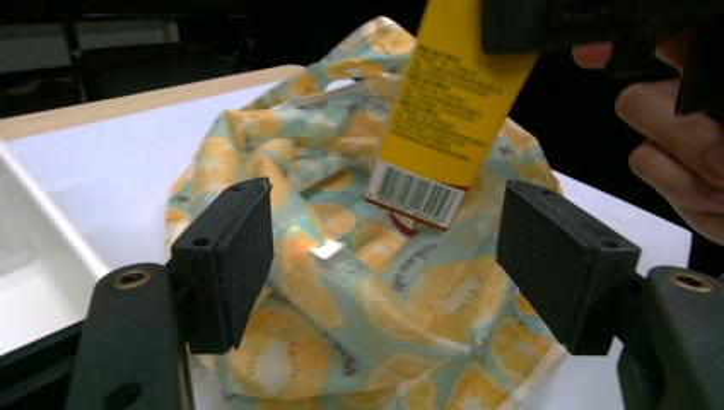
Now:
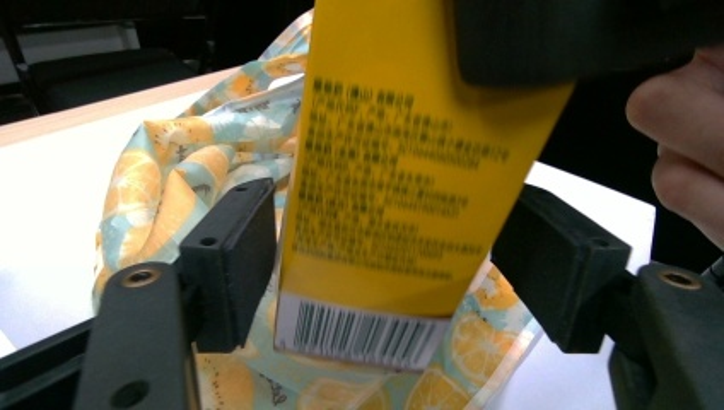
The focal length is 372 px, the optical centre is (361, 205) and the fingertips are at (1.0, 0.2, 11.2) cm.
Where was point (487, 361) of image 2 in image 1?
[525, 362]
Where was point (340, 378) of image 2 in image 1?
[418, 353]
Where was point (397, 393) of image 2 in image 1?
[443, 382]
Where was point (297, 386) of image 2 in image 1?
[373, 359]
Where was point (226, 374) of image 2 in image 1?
[302, 345]
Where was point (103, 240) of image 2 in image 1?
[190, 214]
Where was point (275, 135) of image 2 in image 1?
[331, 133]
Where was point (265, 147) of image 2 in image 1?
[319, 144]
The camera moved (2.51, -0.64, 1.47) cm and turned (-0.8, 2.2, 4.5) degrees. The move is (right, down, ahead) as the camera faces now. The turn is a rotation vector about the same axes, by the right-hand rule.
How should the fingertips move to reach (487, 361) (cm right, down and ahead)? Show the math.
Match in image 1: (525, 362)
Lens distortion: small
With the camera's turn undone = (525, 362) rotated by (0.8, -2.2, -4.5) degrees = (519, 341)
Shift in x = 519 - 487 = 32 px
Pixels from centre = 519 - 361 = 158 px
Depth = (focal length · move right - pixels from centre · move ahead) / shift = (372 · 2.51 - 158 · 1.47) / 32 = (933.72 - 232.26) / 32 = 701.46 / 32 = 21.9 cm
Right of the camera = (x - centre x) · depth / focal length = (487 - 361) · 21.9 / 372 = 7.4 cm
Down from the camera = (y - centre y) · depth / focal length = (361 - 205) · 21.9 / 372 = 9.2 cm
From the fingertips = (right, down, depth) - fingertips = (7.4, 9.2, 21.9) - (1.0, 0.2, 11.2) = (6.4, 9.0, 10.7) cm
Between the fingers? no
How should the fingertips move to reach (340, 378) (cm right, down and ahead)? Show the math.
Match in image 1: (418, 353)
Lens distortion: small
With the camera's turn undone = (418, 353) rotated by (0.8, -2.2, -4.5) degrees = (414, 342)
Shift in x = 414 - 340 = 74 px
Pixels from centre = 414 - 361 = 53 px
Depth = (focal length · move right - pixels from centre · move ahead) / shift = (372 · 2.51 - 53 · 1.47) / 74 = (933.72 - 77.91) / 74 = 855.81 / 74 = 11.6 cm
Right of the camera = (x - centre x) · depth / focal length = (340 - 361) · 11.6 / 372 = -0.7 cm
Down from the camera = (y - centre y) · depth / focal length = (378 - 205) · 11.6 / 372 = 5.4 cm
From the fingertips = (right, down, depth) - fingertips = (-0.7, 5.4, 11.6) - (1.0, 0.2, 11.2) = (-1.7, 5.2, 0.4) cm
Between the fingers? no
